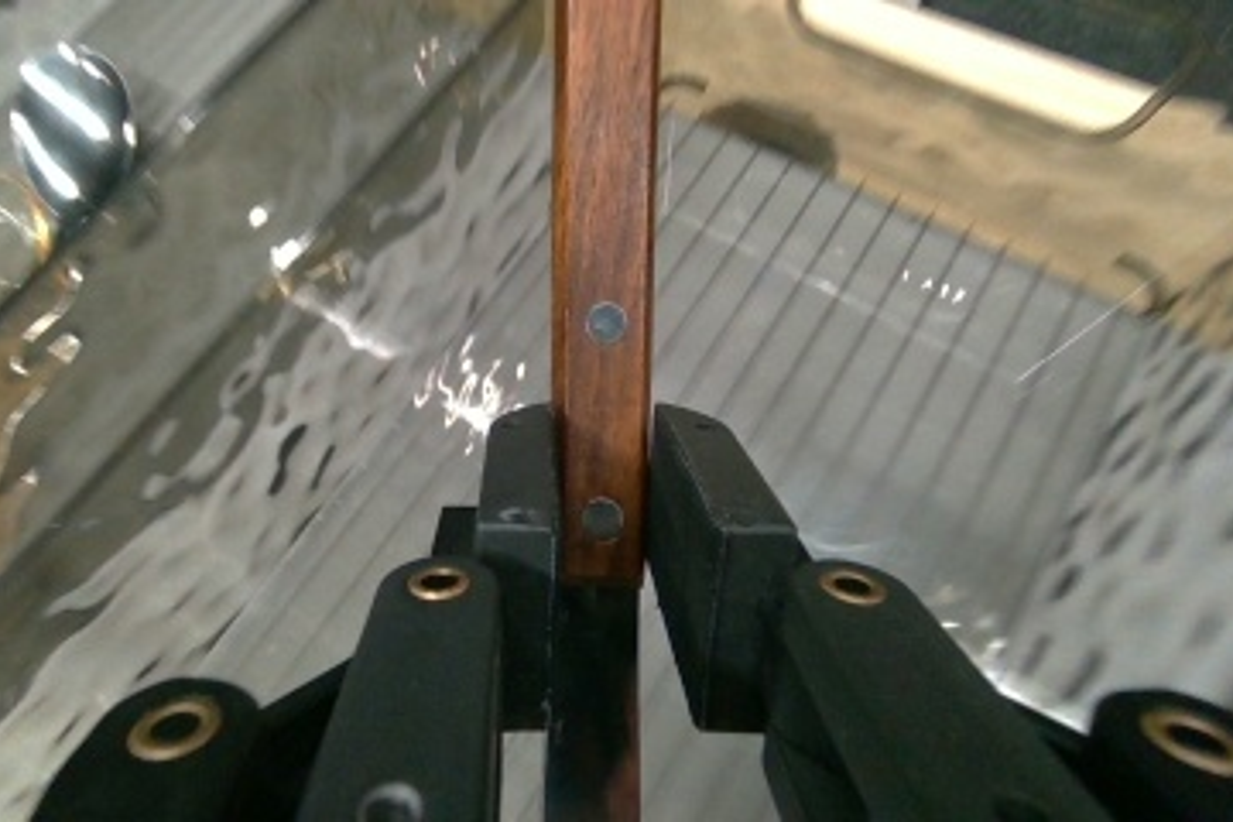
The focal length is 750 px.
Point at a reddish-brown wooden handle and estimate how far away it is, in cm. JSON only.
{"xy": [604, 214], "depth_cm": 9.2}
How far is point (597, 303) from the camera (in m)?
0.092
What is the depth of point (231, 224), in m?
0.223
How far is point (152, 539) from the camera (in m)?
0.187
